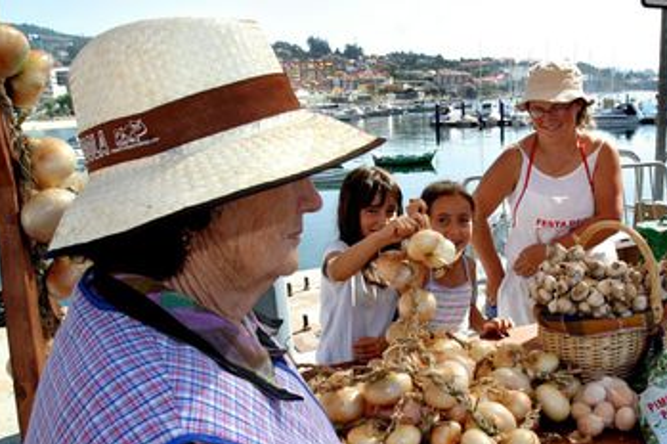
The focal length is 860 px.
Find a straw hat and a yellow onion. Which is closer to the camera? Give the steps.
Straw hat: pixel (188, 125), depth ~ 97.7 cm
Yellow onion: pixel (0, 48), depth ~ 139.8 cm
Compare the depths: 97.7 < 139.8
Answer: straw hat
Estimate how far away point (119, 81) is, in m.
0.97
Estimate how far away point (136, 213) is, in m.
0.95
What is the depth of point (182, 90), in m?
0.97
